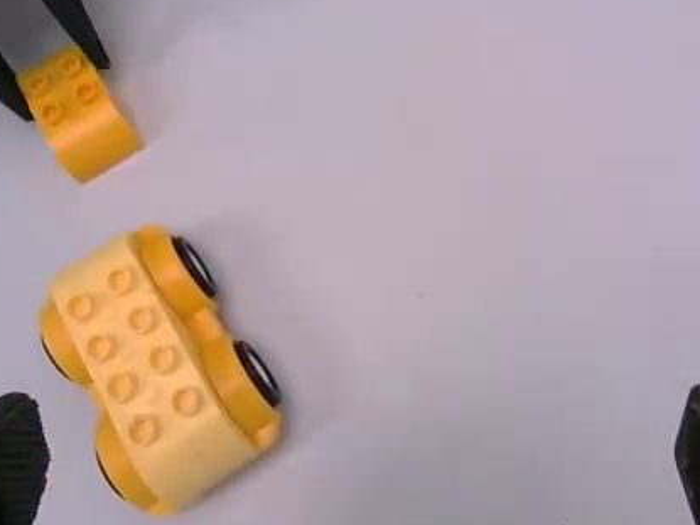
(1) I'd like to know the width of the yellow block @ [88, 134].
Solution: 31 millimeters or so.
